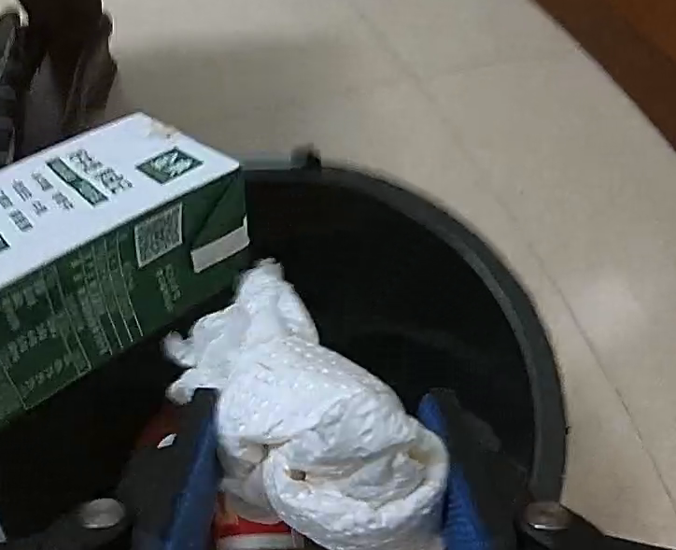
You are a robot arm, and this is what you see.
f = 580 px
Input: Looking at this photo, what's the depth of the surface at (24, 172)? (Unit: centimeters)
Output: around 13.4 centimeters
Input: What's the depth to the surface at (363, 184)? (Unit: centimeters)
Output: around 25.8 centimeters
Input: Distance from camera to the surface at (406, 82) minus distance to the surface at (265, 208): what is it? (Unit: centimeters)
Output: around 38.3 centimeters
Input: Which is further off, the surface at (176, 167) or the surface at (313, 93)?
Output: the surface at (313, 93)
Input: Give me the direct distance from the surface at (176, 167) to the surface at (249, 96). (Unit: centimeters)
Output: around 54.1 centimeters
Input: What's the range from the camera to the surface at (249, 96)? (Unit: centimeters)
Output: around 64.1 centimeters
Input: In three-dimensional space, how far apart are the surface at (313, 93) and the surface at (265, 208)? (Unit: centimeters)
Output: around 40.8 centimeters
